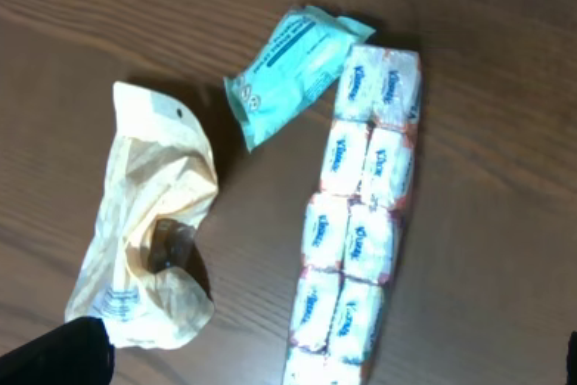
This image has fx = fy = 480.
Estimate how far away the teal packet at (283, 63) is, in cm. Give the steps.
Physical span ≈ 5.7 cm
Endpoints: (264, 45), (318, 96)
Span in the image = √((318 − 264)² + (96 − 45)²) = 74 px
Depth = focal length × physical span / span in the image = 480 × 5.7 / 74 = 37.0 cm
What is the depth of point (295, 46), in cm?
36.7
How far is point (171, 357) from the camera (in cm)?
40.6
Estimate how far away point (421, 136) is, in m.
0.40
